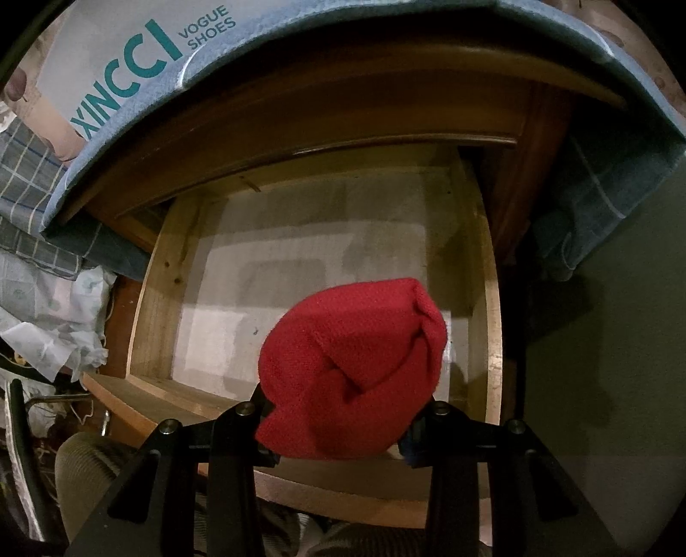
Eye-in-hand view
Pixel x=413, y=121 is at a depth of 0.112 meters.
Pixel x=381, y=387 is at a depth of 0.066 meters.
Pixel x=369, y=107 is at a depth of 0.106 meters.
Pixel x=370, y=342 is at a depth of 0.068 meters.
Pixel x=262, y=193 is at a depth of 0.335 meters.
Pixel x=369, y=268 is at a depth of 0.258 meters.
